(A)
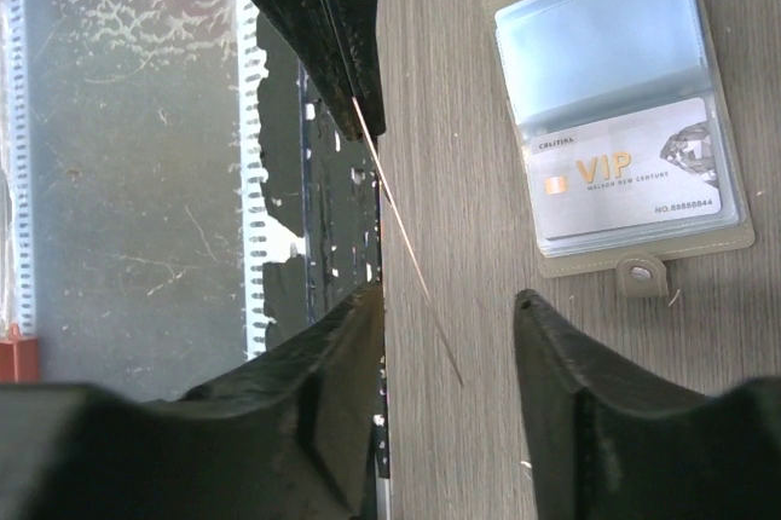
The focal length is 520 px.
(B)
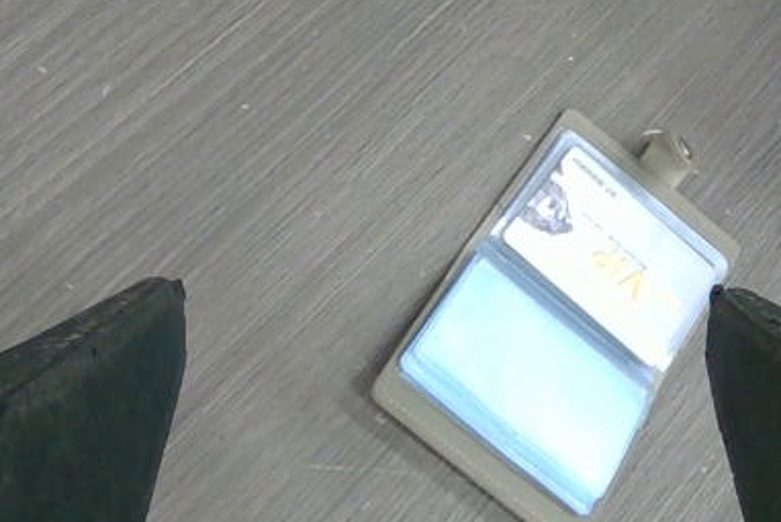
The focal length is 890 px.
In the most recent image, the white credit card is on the right.
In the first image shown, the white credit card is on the right.
